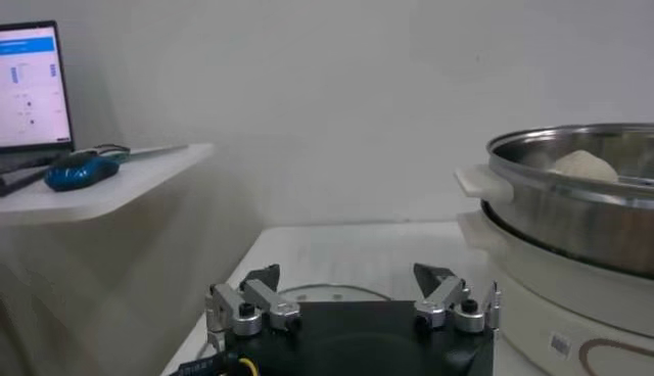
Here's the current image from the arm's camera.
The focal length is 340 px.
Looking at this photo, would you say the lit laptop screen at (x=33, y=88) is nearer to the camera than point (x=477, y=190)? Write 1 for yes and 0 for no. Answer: 0
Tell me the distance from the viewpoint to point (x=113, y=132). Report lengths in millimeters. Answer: 743 mm
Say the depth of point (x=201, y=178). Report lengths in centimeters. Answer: 75.8 cm
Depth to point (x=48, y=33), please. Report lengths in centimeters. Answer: 64.6 cm
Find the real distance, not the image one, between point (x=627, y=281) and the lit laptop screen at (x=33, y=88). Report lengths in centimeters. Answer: 93.7 cm
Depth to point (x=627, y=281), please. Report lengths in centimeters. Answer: 25.4 cm
